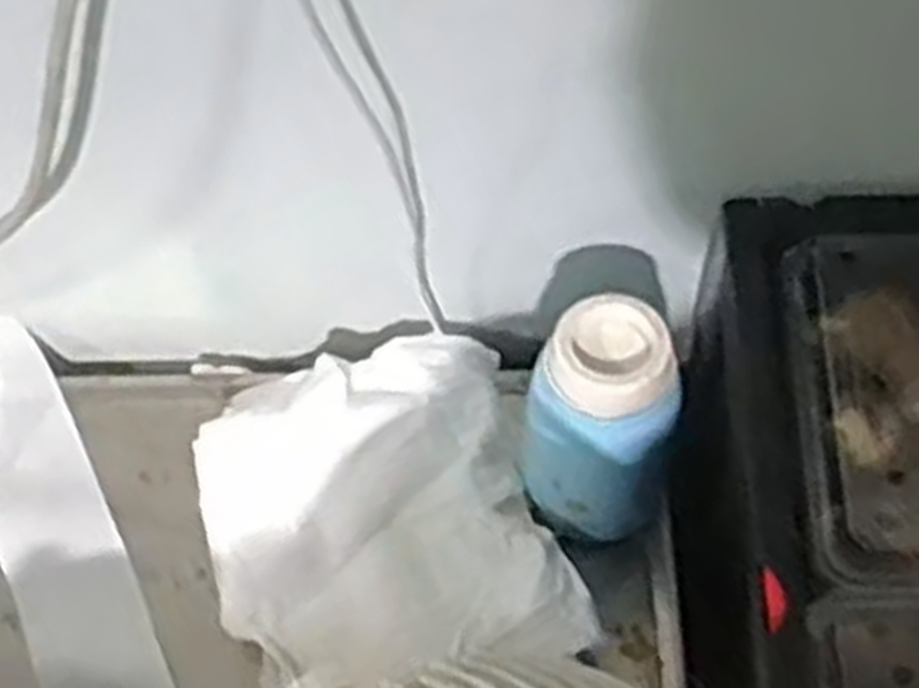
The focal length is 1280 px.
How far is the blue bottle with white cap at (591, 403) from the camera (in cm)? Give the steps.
Edges: (632, 295), (567, 538)
Real span ~ 12.1 cm
Span in pixels = sqrt((632 - 567)**2 + (538 - 295)**2) = 252 px
Distance = focal length * real span / span in pixels = 1280 * 12.1 / 252 = 61.5 cm
